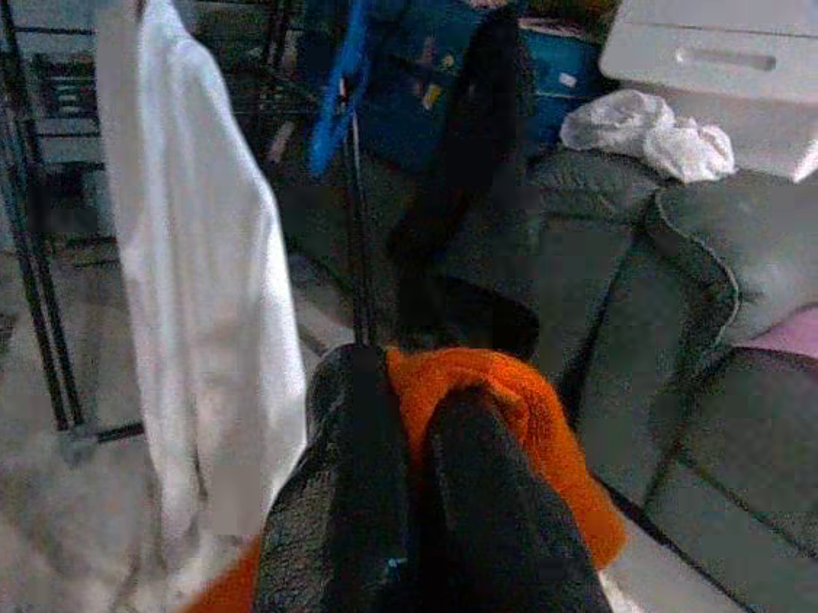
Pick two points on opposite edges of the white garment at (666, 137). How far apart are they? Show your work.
True size ≈ 23.6 cm
Endpoints: (574, 110), (733, 157)
Size in pixels = √((733 - 574)² + (157 - 110)²) = 166 px
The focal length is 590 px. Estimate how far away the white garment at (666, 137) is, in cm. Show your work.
Depth = focal length · true size / size in pixels = 590 · 23.6 / 166 = 83.9 cm
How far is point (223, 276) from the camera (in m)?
0.433
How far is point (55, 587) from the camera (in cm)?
79.4
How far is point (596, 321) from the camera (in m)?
0.939
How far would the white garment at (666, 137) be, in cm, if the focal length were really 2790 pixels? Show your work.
Depth = focal length · true size / size in pixels = 2790 · 23.6 / 166 = 396.7 cm
